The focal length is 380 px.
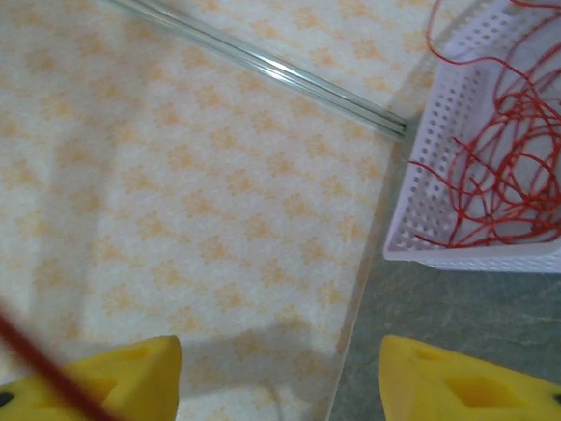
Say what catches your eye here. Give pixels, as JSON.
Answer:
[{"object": "red strand", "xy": [25, 345]}]

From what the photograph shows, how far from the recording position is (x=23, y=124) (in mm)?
678

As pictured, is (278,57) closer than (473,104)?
No

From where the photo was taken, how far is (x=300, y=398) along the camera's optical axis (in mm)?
708

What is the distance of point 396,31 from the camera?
2.052 feet

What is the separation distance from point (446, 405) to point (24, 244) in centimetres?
74.8

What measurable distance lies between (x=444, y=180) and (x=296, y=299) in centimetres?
37.0

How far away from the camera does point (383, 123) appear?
832 millimetres

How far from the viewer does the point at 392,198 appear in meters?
0.727

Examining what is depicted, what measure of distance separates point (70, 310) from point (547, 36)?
806mm

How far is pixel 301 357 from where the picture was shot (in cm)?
72.2

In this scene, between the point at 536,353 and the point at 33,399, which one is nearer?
the point at 33,399

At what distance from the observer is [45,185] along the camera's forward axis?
668mm

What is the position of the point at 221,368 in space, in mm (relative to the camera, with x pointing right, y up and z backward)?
(-107, -287, -684)

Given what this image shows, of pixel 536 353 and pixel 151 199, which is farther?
pixel 151 199

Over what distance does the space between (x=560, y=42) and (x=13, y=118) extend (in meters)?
0.839

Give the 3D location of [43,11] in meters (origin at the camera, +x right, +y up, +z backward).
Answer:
(-0.456, 0.385, -0.722)

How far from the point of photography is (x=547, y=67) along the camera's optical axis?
43.7cm
